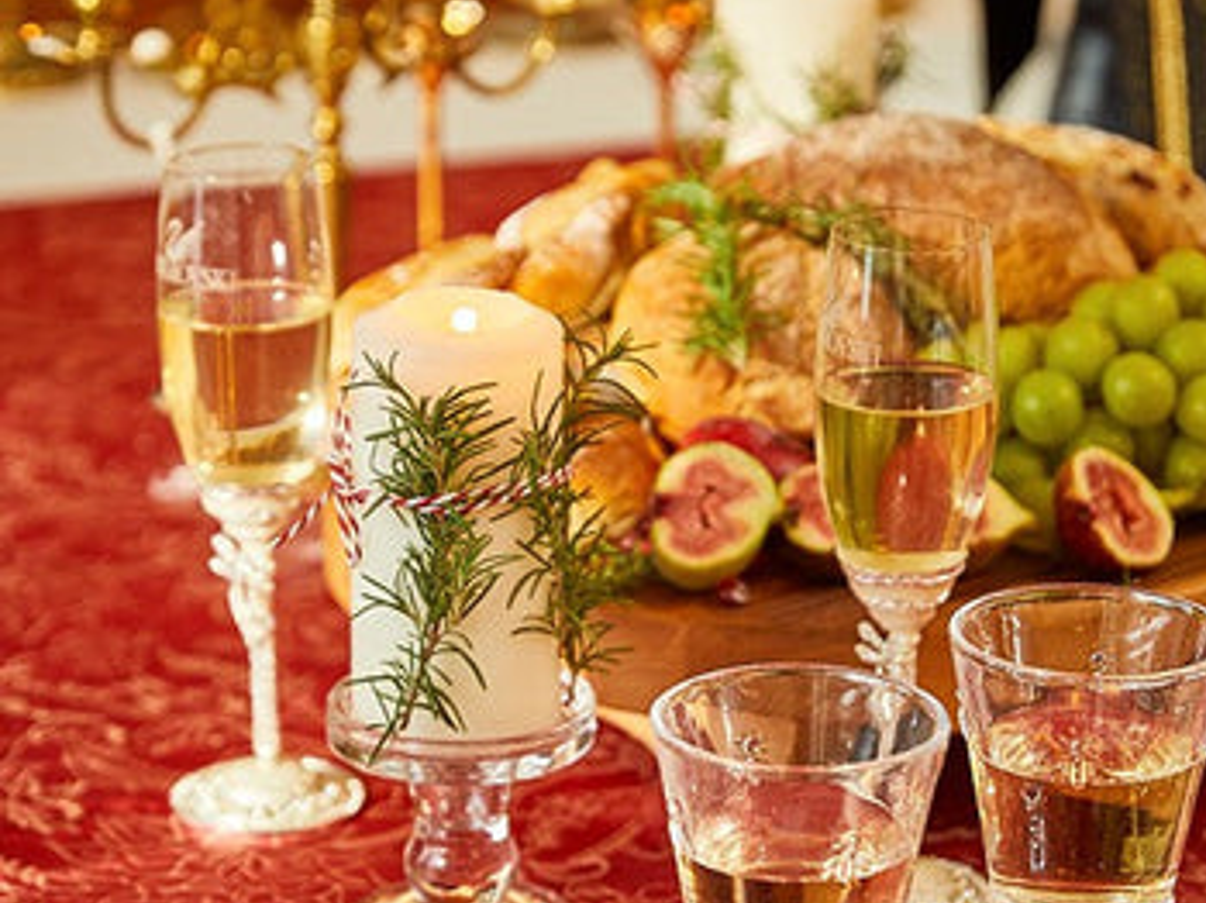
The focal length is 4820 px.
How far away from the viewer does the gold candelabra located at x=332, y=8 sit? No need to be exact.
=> Its depth is about 198 cm.
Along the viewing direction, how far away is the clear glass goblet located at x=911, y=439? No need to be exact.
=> It's about 148 cm away.
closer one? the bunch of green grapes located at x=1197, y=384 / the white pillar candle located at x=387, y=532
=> Going with the white pillar candle.
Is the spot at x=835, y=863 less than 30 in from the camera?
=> no
